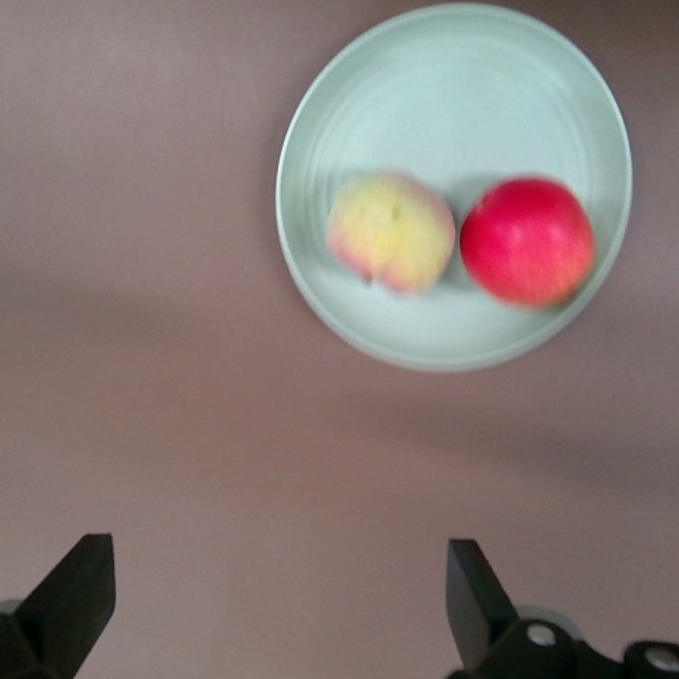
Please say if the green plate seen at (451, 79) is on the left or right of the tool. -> For the green plate seen at (451, 79), it's right.
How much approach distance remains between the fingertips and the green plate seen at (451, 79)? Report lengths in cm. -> 22.3 centimeters or so.
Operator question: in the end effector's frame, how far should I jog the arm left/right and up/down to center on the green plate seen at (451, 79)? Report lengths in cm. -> You'd move 9.6 centimeters to the right and 20.6 centimeters up.
